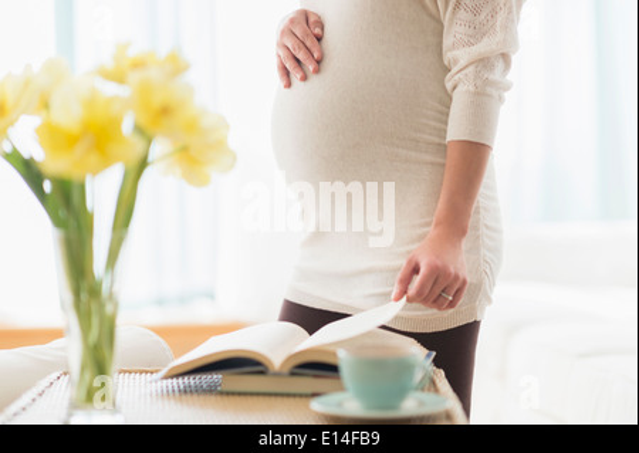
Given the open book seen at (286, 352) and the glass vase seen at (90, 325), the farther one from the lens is the open book.
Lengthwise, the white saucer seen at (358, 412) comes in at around 0.15 metres.
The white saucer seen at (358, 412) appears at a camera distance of 1.46 metres.
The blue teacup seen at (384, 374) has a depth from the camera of 1.45 metres.
